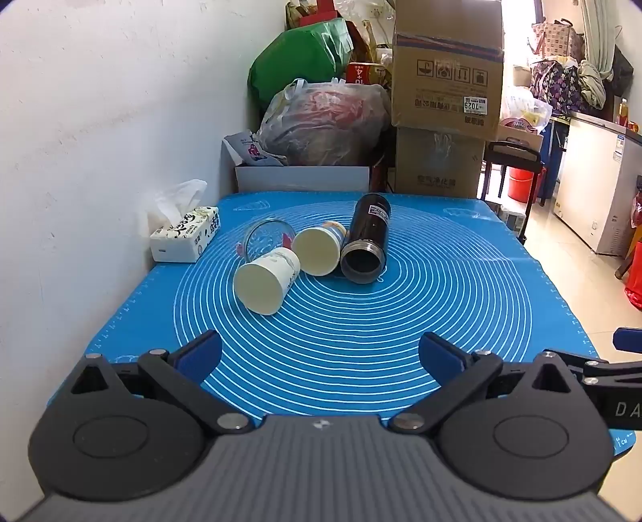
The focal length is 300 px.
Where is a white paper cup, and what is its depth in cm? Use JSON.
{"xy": [264, 281], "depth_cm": 34.4}
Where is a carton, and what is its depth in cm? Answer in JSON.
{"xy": [449, 44], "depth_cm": 48.7}
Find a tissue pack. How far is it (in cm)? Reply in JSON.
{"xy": [183, 241], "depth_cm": 45.1}
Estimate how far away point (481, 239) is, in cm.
52.1
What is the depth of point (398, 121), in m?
0.619
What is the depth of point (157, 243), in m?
0.453
